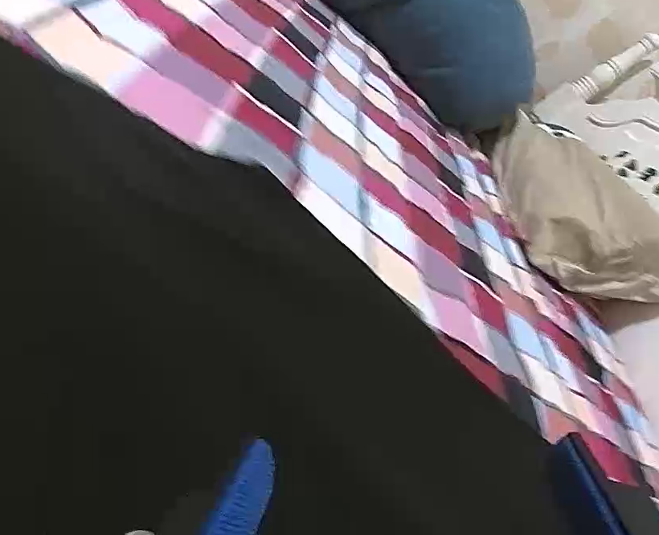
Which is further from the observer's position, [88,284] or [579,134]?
[579,134]

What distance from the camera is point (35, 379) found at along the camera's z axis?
0.427 ft

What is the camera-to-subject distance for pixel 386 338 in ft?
0.898

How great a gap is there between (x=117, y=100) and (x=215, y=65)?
13.2 cm

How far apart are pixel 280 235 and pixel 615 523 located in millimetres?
208

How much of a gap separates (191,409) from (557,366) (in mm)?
447

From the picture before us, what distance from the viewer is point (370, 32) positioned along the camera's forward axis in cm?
78.3

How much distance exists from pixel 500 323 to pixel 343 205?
0.669 ft

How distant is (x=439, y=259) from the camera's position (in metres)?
0.446

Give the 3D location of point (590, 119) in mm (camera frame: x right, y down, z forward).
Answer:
(729, -447, 1229)

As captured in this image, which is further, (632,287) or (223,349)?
(632,287)

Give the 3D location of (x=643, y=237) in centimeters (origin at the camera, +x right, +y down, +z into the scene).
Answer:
(52.5, -6.3, 71.1)

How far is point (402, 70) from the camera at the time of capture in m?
0.806

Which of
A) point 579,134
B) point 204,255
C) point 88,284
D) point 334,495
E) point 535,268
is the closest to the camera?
point 88,284

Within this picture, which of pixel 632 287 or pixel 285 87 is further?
pixel 632 287

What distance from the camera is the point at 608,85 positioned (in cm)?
130.0

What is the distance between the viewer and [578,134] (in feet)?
4.024

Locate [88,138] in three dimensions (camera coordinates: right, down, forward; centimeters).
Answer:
(-10.8, -5.8, 19.5)

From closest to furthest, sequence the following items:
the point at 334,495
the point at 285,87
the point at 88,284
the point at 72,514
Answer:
the point at 72,514 < the point at 88,284 < the point at 334,495 < the point at 285,87

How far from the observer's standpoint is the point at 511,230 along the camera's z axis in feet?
2.294

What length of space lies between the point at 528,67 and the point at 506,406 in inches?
28.18

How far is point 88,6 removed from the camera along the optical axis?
0.277 meters

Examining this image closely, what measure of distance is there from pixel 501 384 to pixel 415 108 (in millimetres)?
521
